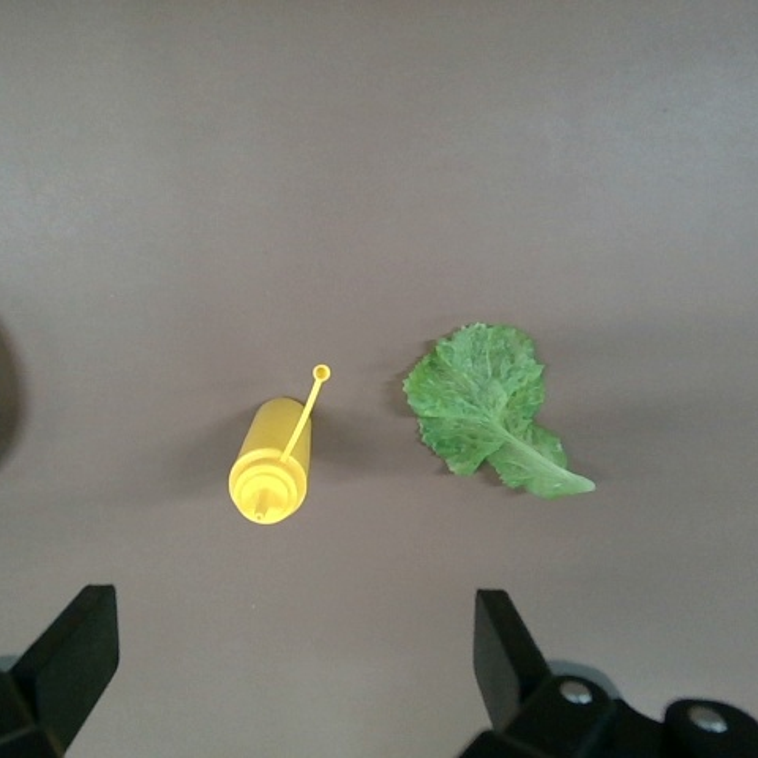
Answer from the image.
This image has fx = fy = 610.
In this image, how far are the gripper's fingertips from the green lettuce leaf at <476, 390>? Tell me briefly. -> 34.8 centimeters, roughly.
